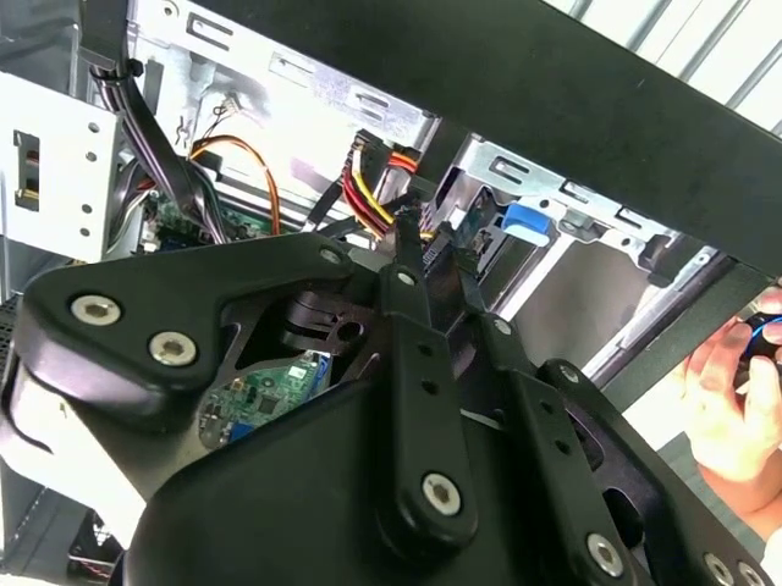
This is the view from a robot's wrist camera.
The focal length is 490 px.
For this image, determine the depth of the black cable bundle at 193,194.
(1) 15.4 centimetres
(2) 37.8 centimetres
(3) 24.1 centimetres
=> 3
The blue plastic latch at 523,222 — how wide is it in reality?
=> 1.1 centimetres
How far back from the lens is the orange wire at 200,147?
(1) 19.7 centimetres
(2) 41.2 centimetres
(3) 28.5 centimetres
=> 3
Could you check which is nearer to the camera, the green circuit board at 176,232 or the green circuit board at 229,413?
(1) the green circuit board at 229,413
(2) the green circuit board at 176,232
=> 2
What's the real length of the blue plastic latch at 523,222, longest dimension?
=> 1.6 centimetres
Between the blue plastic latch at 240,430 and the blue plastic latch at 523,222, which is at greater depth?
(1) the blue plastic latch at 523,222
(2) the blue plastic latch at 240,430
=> 2
